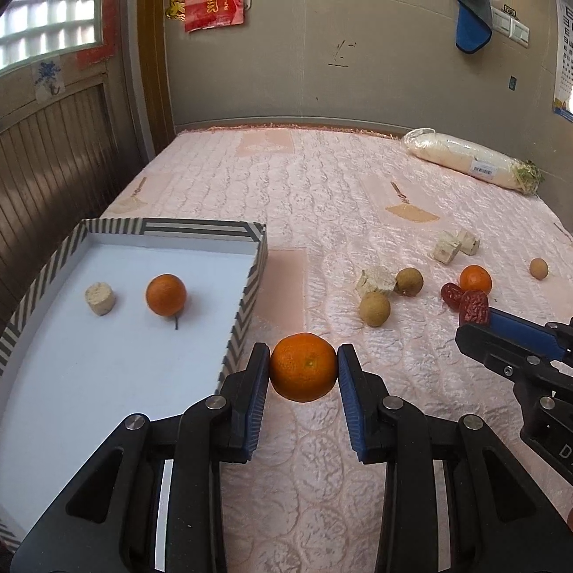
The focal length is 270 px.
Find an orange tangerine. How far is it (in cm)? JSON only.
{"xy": [303, 372], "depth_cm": 10.7}
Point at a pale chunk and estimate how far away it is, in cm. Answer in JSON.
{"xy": [99, 297], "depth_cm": 18.6}
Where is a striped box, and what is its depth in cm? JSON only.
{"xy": [243, 308], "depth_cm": 17.3}
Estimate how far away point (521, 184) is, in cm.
39.3
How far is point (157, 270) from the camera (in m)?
0.229
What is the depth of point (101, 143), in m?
0.400
